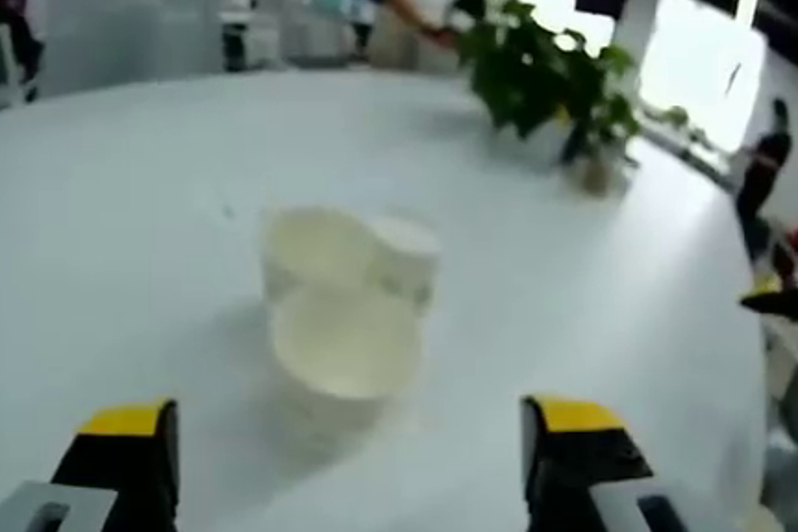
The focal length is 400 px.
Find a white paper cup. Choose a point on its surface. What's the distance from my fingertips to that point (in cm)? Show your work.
Where the fingertips would meet: pixel (333, 388), depth ~ 12.4 cm
White paper cup: pixel (313, 247), depth ~ 24.1 cm
Forward = object depth - fingertip depth = 24.1 - 12.4 = 11.7 cm
Right of the fingertips ~ -1.4 cm
Down from the fingertips ~ -4.4 cm
Distance = sqrt(forward**2 + right**2 + down**2) = sqrt(11.7**2 + (-1.4)**2 + (-4.4)**2) = 12.6 cm
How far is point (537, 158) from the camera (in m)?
0.700
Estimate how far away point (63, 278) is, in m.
0.277
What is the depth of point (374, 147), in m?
0.615
